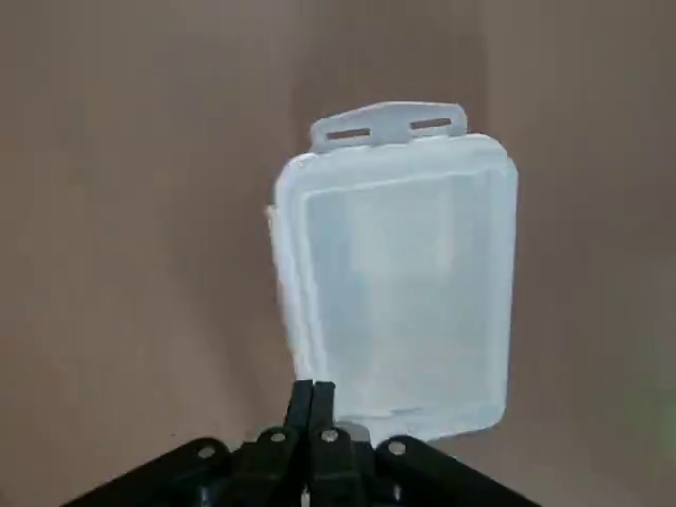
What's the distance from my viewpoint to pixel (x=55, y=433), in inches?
19.4 in
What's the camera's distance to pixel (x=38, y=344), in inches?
17.6 in
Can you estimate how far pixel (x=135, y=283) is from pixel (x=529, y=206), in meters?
0.398 m
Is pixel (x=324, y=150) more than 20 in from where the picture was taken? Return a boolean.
false
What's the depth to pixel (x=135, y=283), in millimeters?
418 mm
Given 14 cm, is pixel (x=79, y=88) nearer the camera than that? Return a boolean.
false
